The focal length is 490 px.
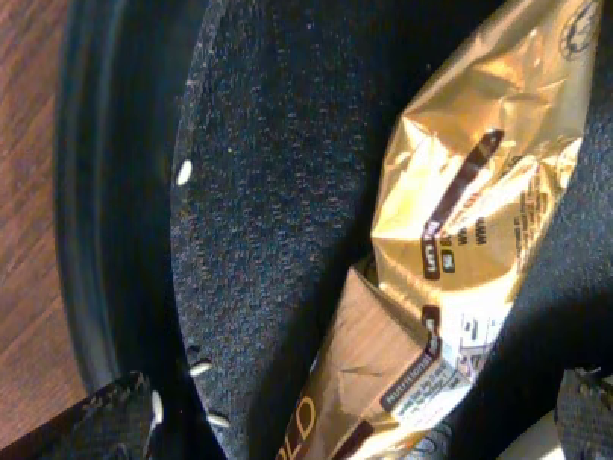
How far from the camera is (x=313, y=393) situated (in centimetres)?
11.2

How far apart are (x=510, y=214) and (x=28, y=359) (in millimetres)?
139

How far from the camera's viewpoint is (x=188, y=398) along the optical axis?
0.142 meters

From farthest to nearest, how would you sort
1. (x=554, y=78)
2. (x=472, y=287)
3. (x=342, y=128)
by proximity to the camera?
1. (x=342, y=128)
2. (x=472, y=287)
3. (x=554, y=78)

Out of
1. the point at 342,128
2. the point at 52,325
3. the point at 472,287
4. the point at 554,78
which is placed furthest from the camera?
the point at 52,325

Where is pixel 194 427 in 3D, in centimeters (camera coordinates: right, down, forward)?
(-3.2, 5.7, 14.6)

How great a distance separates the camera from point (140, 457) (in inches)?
3.71

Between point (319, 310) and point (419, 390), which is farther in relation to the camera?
point (319, 310)

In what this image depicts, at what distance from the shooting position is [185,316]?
13.2 cm

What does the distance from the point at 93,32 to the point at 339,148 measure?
5.2 cm

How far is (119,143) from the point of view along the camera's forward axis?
0.105 meters

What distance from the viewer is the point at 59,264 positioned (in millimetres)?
114

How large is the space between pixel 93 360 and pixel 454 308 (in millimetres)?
86

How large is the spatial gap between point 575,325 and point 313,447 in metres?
0.071

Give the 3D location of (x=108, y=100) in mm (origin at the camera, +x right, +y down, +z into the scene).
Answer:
(-38, -25, 100)

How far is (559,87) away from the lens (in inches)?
2.60

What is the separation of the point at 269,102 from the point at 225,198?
2.5 centimetres

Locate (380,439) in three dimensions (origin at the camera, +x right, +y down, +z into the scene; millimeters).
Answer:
(15, 42, 97)

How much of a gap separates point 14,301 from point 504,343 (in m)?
0.133

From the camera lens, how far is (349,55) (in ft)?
0.334

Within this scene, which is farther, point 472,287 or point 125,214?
point 125,214

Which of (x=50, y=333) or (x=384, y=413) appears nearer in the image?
(x=384, y=413)

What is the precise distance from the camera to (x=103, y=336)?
4.70 inches
